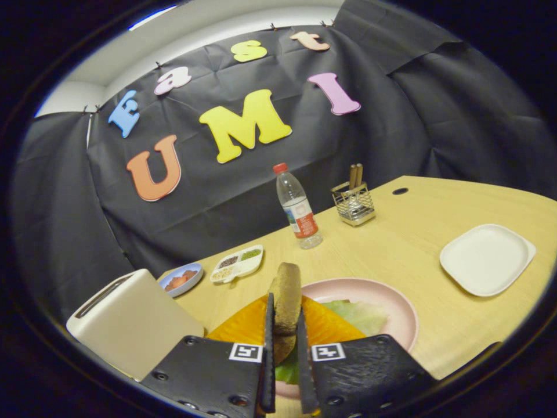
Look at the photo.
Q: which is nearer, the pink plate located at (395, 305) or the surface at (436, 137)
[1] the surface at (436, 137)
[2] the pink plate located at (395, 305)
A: [2]
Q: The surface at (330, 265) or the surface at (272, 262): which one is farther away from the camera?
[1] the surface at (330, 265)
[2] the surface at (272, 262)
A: [2]
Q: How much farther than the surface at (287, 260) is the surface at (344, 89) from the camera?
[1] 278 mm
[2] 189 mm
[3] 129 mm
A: [1]
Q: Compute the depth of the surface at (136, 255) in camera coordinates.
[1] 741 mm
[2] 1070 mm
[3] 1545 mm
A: [1]
